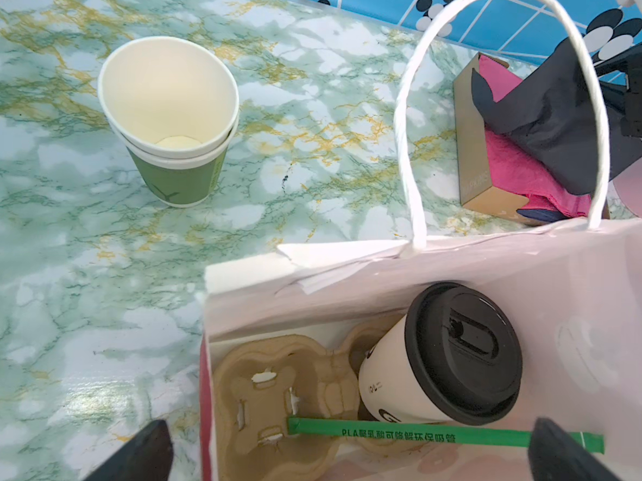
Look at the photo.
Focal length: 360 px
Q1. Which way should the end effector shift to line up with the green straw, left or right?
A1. Left, no doubt.

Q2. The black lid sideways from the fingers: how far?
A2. Looks like 0.08 m right.

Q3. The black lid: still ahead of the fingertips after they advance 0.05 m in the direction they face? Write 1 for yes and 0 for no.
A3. 1

